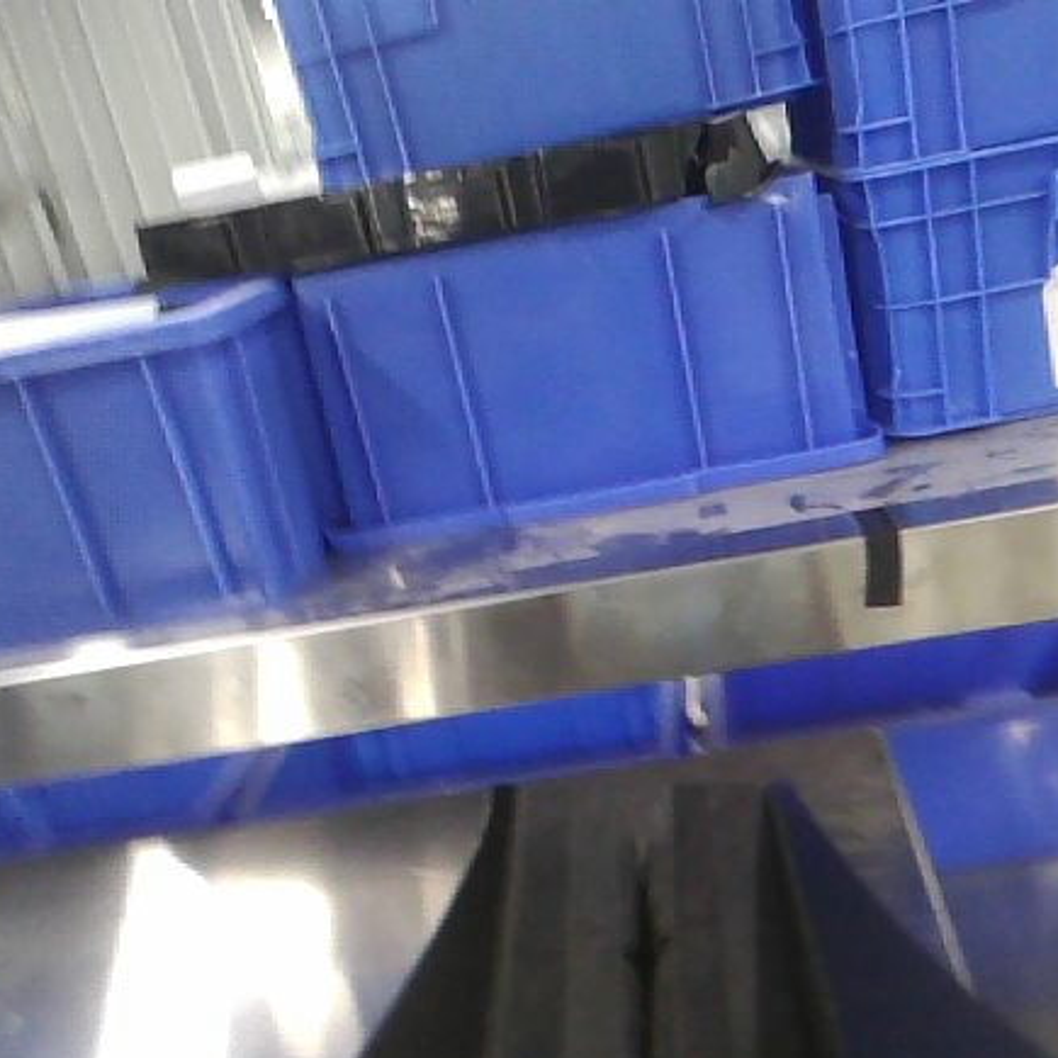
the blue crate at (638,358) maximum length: 33.0 cm.
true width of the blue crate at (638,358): 16.8 cm.
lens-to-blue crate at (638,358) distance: 72.0 cm.
